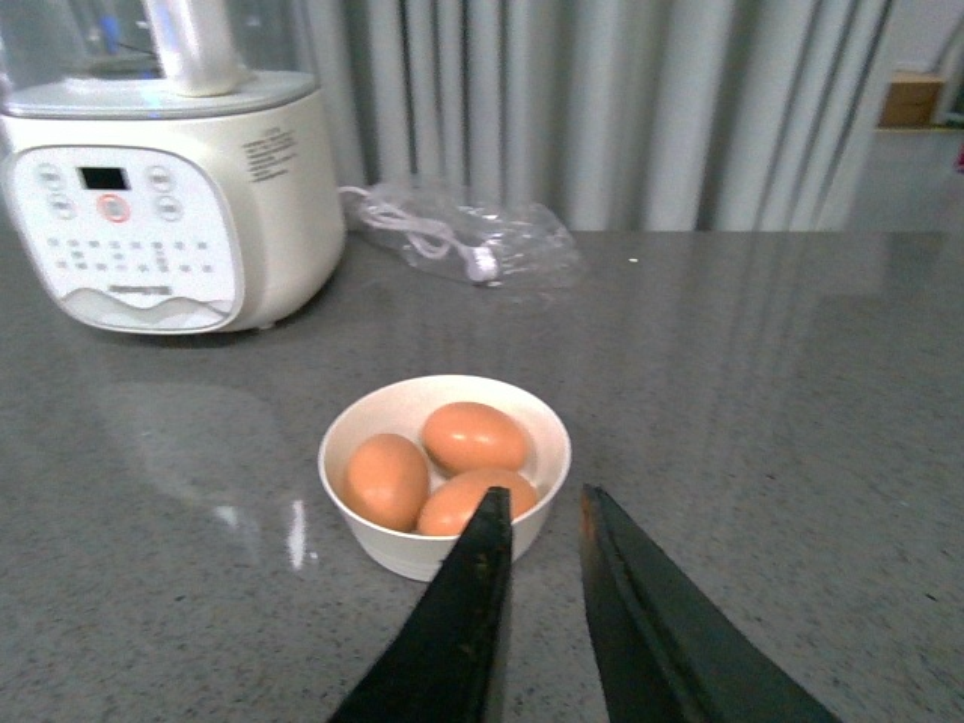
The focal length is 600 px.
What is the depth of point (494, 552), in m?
0.08
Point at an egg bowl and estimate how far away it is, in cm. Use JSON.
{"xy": [396, 407], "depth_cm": 32.2}
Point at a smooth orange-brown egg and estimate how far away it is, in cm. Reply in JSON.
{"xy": [467, 436], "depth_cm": 30.3}
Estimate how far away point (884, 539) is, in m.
0.29
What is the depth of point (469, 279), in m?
0.55
